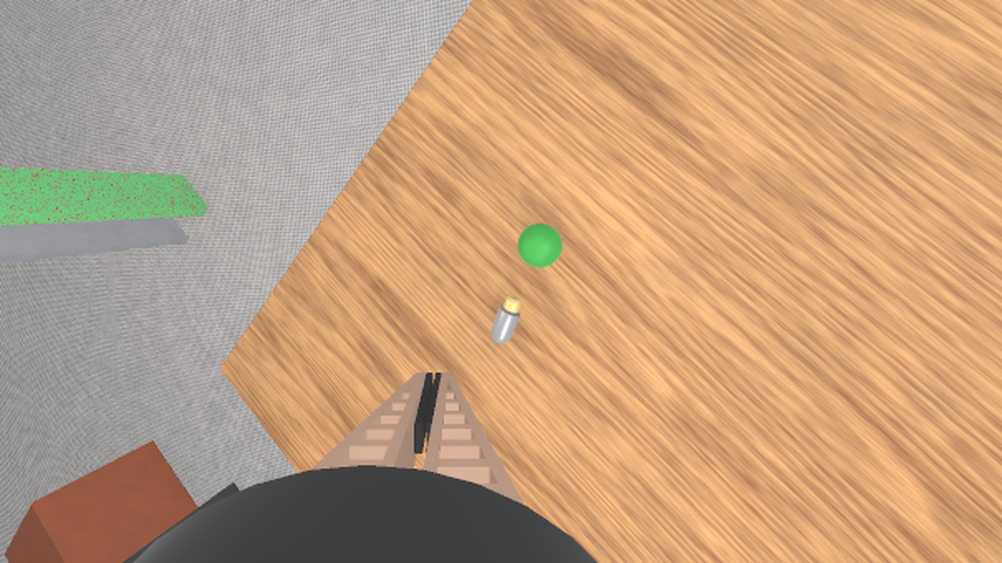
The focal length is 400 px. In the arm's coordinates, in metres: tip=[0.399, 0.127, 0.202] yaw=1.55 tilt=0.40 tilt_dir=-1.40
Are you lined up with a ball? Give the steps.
Ball: at (539, 245)
Where the gripper would land: (552, 269)
Gap right in the image ≈ -0.006 m
Gap up in the image ≈ 0.026 m
Image right, in the arm's axes = (cos(yaw), sin(yaw)) = (cos(1.55), sin(1.55)) = (0.021, 1.000)
Image up, in the arm's axes = (-sin(yaw), cos(yaw)) = (-1.000, 0.021)
Move = gap right * image right + gap up * image up = -0.006 * (0.021, 1.000) + 0.026 * (-1.000, 0.021) = (-0.026, -0.005) m
New position = tip + move = (0.399, 0.127) + (-0.026, -0.005) = (0.373, 0.122) m
Length of the move = sqrt((-0.026)^2 + (-0.005)^2) = 0.026 m
Lined up (within 0.02 m)? 0.026 >= 0.02, so no
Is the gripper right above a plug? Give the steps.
Plug: at (505, 320)
Where the gripper would land: (552, 269)
Gap right in the image ≈ -0.038 m
Gap up in the image ≈ -0.050 m
Image right, in the arm's axes = (cos(yaw), sin(yaw)) = (cos(1.55), sin(1.55)) = (0.021, 1.000)
Image up, in the arm's axes = (-sin(yaw), cos(yaw)) = (-1.000, 0.021)
Move = gap right * image right + gap up * image up = -0.038 * (0.021, 1.000) + (-0.050) * (-1.000, 0.021) = (0.049, -0.039) m
New position = tip + move = (0.399, 0.127) + (0.049, -0.039) = (0.448, 0.088) m
Length of the move = sqrt(0.049^2 + (-0.039)^2) = 0.063 m
Lined up (within 0.02 m)? 0.063 >= 0.02, so no
